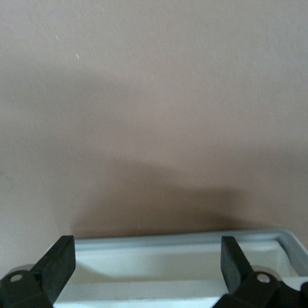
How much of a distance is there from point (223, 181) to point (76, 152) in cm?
16.7

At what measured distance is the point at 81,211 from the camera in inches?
11.96

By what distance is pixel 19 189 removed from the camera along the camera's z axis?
30.3cm

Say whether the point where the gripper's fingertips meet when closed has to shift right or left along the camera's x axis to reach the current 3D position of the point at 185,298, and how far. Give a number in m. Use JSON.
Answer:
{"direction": "right", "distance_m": 0.025}

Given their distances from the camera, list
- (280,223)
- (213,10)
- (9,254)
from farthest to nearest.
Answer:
1. (9,254)
2. (280,223)
3. (213,10)

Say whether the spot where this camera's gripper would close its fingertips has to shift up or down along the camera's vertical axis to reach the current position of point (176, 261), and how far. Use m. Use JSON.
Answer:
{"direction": "down", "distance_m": 0.060}

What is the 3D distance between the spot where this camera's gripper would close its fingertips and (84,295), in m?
0.056

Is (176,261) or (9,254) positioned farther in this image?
(9,254)

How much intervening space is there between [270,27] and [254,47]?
21 mm

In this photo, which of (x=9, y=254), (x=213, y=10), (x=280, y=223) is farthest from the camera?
(x=9, y=254)

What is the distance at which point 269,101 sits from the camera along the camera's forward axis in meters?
0.242

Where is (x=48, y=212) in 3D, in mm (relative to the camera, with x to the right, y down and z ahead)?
(-129, 72, 309)

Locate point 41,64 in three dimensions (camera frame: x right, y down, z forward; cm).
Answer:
(-11.3, -9.0, 25.4)

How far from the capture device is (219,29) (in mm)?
227

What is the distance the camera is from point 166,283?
0.176 meters

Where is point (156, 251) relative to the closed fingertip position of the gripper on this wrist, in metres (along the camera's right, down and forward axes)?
(0.006, 0.048, 0.118)

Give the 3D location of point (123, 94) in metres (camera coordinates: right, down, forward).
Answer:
(-0.031, -0.061, 0.255)

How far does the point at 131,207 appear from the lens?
0.296m

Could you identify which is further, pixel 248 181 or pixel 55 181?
pixel 55 181

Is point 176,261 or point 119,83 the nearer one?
point 119,83

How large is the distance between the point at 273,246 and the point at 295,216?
0.046m

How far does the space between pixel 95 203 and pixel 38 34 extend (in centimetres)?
18.7

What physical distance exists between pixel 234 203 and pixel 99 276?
183 millimetres

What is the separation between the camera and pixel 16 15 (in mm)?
243

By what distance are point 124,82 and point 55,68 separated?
0.072 metres

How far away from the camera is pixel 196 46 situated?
0.767 ft

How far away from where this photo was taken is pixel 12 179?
300mm
